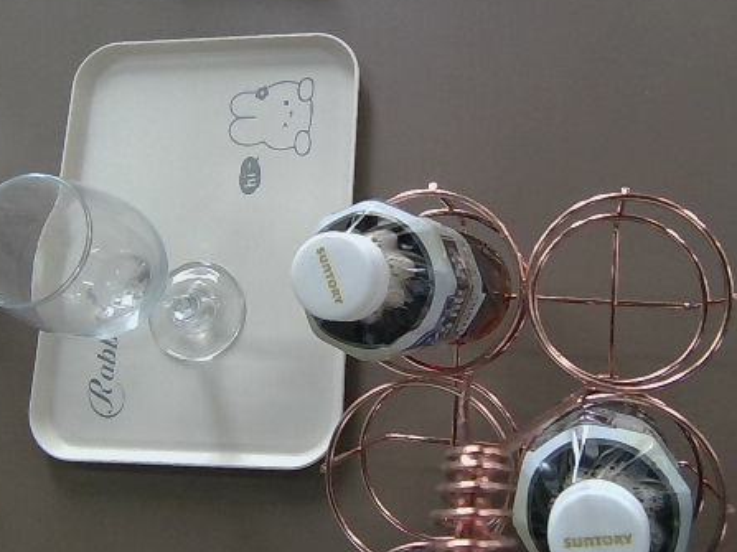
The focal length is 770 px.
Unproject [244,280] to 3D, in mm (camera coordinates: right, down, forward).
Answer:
(-86, 3, 541)

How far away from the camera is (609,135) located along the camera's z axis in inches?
20.30

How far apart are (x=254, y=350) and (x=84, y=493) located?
0.496ft

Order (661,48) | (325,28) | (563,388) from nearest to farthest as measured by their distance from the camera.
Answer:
(563,388) → (661,48) → (325,28)

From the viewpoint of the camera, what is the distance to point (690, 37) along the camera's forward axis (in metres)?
0.519

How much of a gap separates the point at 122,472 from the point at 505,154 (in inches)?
13.41

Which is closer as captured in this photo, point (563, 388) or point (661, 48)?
point (563, 388)

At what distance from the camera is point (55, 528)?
531 millimetres

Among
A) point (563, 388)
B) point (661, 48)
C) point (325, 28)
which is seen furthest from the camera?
point (325, 28)

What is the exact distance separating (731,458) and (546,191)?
204 millimetres

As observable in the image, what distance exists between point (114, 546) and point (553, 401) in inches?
12.06

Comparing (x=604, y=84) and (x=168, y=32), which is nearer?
(x=604, y=84)

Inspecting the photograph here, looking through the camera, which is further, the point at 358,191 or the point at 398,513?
the point at 358,191

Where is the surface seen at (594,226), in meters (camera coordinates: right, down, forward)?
(0.150, -0.033, 0.505)

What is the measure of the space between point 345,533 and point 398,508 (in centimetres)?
3.7

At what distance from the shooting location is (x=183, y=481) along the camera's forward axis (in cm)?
52.1

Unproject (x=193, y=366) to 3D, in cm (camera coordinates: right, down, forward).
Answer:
(-12.0, 6.3, 53.5)

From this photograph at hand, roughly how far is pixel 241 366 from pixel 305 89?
0.674 feet

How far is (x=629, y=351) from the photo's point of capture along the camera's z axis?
0.485 meters

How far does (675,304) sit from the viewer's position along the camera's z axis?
1.591ft

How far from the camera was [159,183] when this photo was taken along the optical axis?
22.40 inches

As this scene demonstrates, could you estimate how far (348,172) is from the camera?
0.542 metres

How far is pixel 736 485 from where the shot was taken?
45.7cm
